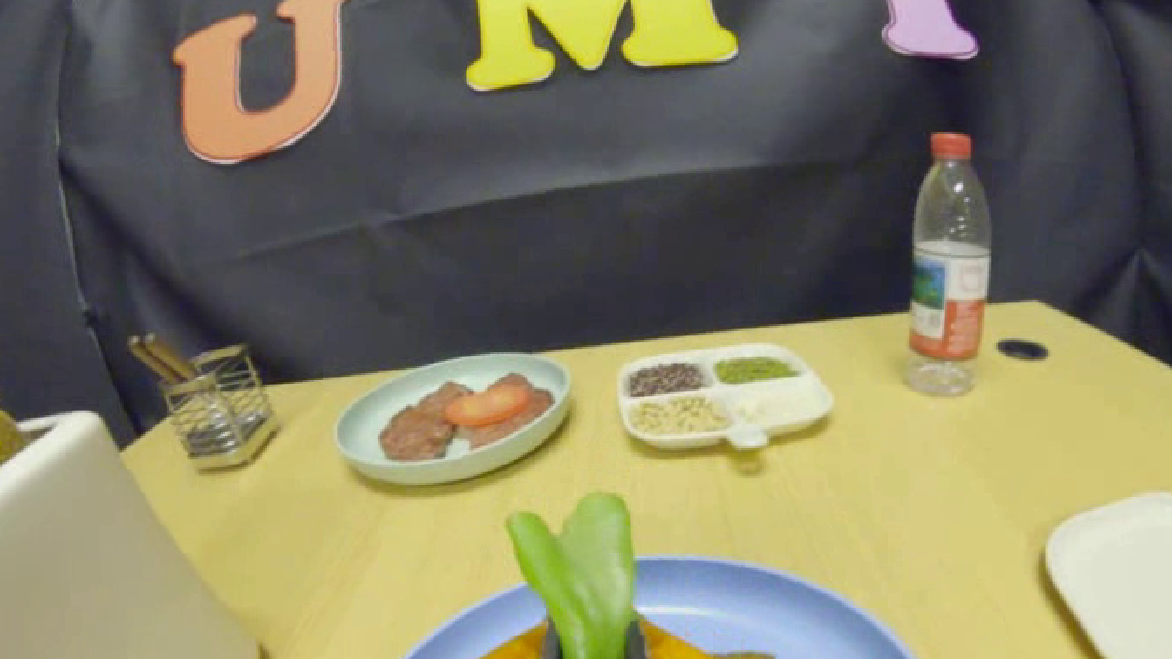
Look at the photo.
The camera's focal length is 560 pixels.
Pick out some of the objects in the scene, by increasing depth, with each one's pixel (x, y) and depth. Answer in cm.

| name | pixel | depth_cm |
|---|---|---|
| clear plastic bottle | [953, 234] | 35.1 |
| white divided tray | [754, 414] | 40.4 |
| metal wire basket | [224, 415] | 40.7 |

